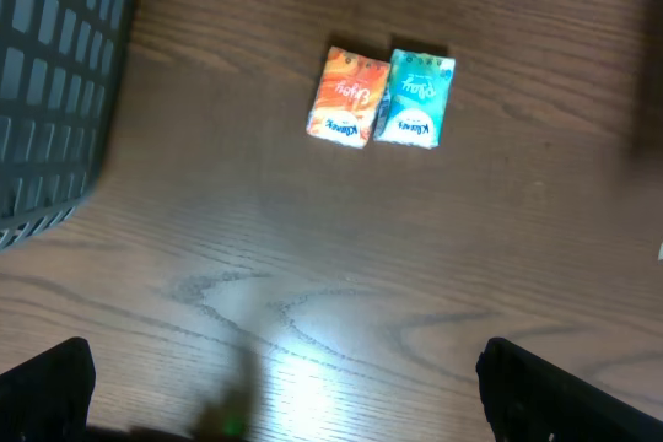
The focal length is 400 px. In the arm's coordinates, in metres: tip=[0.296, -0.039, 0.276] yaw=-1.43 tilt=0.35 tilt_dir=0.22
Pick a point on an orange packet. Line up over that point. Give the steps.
Orange packet: pixel (354, 80)
Spot straight below the gripper: (288, 224)
Offset right in the image ≈ 0.053 m
Offset up in the image ≈ 0.127 m
Image right, in the arm's axes = (cos(yaw), sin(yaw)) = (cos(-1.43), sin(-1.43)) = (0.140, -0.990)
Image up, in the arm's axes = (-sin(yaw), cos(yaw)) = (0.990, 0.140)
Move = offset right · image right + offset up · image up = 0.053 · (0.140, -0.990) + 0.127 · (0.990, 0.140) = (0.133, -0.035) m
Goal = tip + move = (0.296, -0.039) + (0.133, -0.035) = (0.429, -0.074) m
Distance to move = √(0.133² + (-0.035)²) = 0.138 m
Lined up before moving (within 0.02 m)? 0.138 ≥ 0.02, so no
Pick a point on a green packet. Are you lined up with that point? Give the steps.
Green packet: pixel (410, 116)
Spot straight below the gripper: (288, 224)
Offset right in the image ≈ 0.101 m
Offset up in the image ≈ 0.097 m
Image right, in the arm's axes = (cos(yaw), sin(yaw)) = (cos(-1.43), sin(-1.43)) = (0.140, -0.990)
Image up, in the arm's axes = (-sin(yaw), cos(yaw)) = (0.990, 0.140)
Move = offset right · image right + offset up · image up = 0.101 · (0.140, -0.990) + 0.097 · (0.990, 0.140) = (0.110, -0.086) m
Goal = tip + move = (0.296, -0.039) + (0.110, -0.086) = (0.406, -0.125) m
Distance to move = √(0.110² + (-0.086)²) = 0.140 m
Lined up (within 0.02 m)? 0.140 ≥ 0.02, so no
